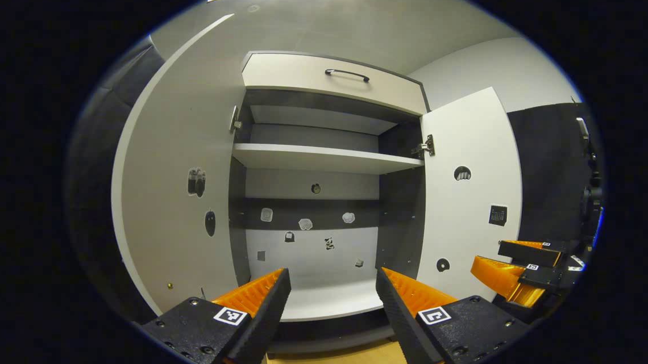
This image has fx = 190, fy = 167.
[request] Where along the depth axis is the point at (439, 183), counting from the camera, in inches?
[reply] 15.0 in.
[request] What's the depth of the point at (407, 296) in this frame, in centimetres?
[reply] 8.4 cm.
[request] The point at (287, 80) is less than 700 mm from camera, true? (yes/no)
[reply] Yes.
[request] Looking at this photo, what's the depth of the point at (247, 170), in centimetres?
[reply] 58.5 cm.
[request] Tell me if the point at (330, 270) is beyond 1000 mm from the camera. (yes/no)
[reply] No.
